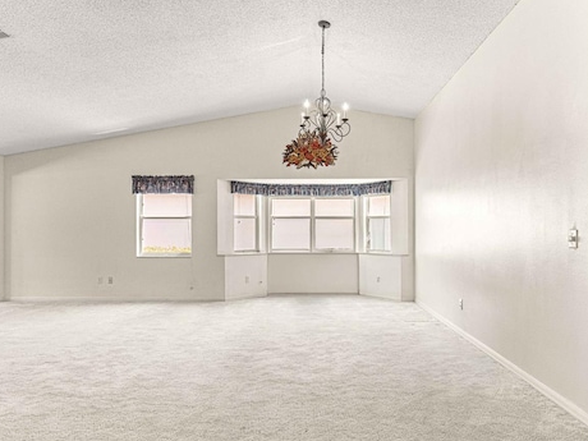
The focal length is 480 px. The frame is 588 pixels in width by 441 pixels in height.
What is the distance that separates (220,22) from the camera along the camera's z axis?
15.4 ft

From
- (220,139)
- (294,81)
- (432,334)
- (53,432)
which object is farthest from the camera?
(220,139)

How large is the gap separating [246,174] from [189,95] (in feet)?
6.47

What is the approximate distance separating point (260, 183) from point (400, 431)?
667 cm

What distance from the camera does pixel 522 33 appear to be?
392cm

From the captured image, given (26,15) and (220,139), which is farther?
(220,139)

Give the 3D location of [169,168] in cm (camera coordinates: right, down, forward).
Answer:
(-218, -91, 857)

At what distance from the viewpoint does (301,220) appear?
9.52m

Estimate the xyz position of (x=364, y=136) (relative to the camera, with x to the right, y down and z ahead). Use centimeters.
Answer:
(124, -146, 841)

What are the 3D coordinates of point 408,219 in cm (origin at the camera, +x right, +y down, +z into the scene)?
(198, -2, 828)

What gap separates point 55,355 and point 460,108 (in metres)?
5.03

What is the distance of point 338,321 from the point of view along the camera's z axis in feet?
20.8

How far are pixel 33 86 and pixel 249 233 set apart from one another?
14.5 feet

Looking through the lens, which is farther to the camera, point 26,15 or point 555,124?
point 26,15

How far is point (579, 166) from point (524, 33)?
147 cm

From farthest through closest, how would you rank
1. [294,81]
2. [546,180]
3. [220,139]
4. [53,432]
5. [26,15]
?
[220,139]
[294,81]
[26,15]
[546,180]
[53,432]

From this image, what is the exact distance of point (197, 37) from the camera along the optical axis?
499 cm

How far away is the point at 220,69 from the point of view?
605 centimetres

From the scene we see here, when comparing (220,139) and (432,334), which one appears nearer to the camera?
(432,334)

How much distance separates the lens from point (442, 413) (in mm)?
3051

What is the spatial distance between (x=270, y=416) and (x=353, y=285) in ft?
20.9

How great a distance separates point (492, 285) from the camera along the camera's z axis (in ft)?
14.6

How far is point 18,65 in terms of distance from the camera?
509 centimetres
